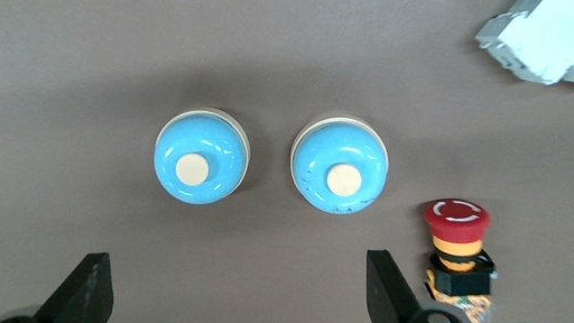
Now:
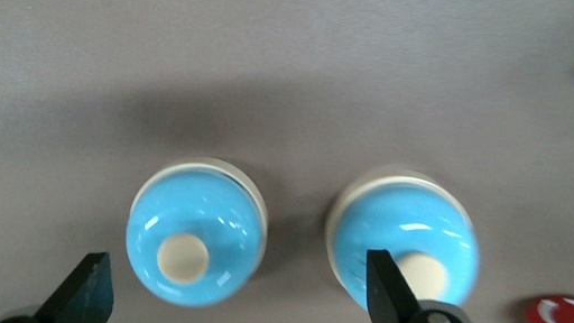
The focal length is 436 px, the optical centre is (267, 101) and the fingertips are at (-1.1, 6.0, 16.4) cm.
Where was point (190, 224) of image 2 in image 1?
[196, 149]
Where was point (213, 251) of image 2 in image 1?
[212, 166]
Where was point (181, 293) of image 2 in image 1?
[191, 194]
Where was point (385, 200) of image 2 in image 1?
[327, 132]
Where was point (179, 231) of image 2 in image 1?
[189, 153]
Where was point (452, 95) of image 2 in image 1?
[375, 62]
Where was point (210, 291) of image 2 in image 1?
[210, 192]
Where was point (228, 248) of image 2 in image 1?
[222, 164]
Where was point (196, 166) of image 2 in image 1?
[200, 112]
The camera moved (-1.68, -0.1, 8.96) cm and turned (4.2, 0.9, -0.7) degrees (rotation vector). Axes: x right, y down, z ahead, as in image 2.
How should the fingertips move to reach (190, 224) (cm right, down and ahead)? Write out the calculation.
Same point in image 1: (196, 149)
Lens distortion: small
Without the rotation = (196, 149) rotated by (-4.2, -0.9, 0.7) degrees = (187, 181)
Parallax in y = 181 − 224 = -43 px
Pixels from centre = 181 − 101 = 80 px
Depth = (focal length × move down − pixels from centre × move ahead) / parallax = (436 × (-0.1) − 80 × 8.96) / (-43) = (-43.6 − 716.8) / (-43) = -760.4 / (-43) = 17.7 cm
Right of the camera = (x − centre x) × depth / focal length = (190 − 267) × 17.7 / 436 = -3.1 cm
Down from the camera = (y − centre y) × depth / focal length = (224 − 101) × 17.7 / 436 = 5.0 cm
Offset = (right, down, depth) − fingertips = (-3.1, 5.0, 17.7) − (-1.1, 6.0, 16.4) = (-2.0, -1.0, 1.3) cm
Would closing now pinch that exact spot? maybe
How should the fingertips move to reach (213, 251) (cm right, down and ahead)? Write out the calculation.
Same point in image 1: (212, 166)
Lens distortion: small
Without the rotation = (212, 166) rotated by (-4.2, -0.9, 0.7) degrees = (203, 199)
Parallax in y = 199 − 251 = -52 px
Pixels from centre = 199 − 101 = 98 px
Depth = (focal length × move down − pixels from centre × move ahead) / parallax = (436 × (-0.1) − 98 × 8.96) / (-52) = (-43.6 − 878.08) / (-52) = -921.68 / (-52) = 17.7 cm
Right of the camera = (x − centre x) × depth / focal length = (213 − 267) × 17.7 / 436 = -2.2 cm
Down from the camera = (y − centre y) × depth / focal length = (251 − 101) × 17.7 / 436 = 6.1 cm
Offset = (right, down, depth) − fingertips = (-2.2, 6.1, 17.7) − (-1.1, 6.0, 16.4) = (-1.1, 0.1, 1.3) cm
Would closing now pinch that exact spot? maybe
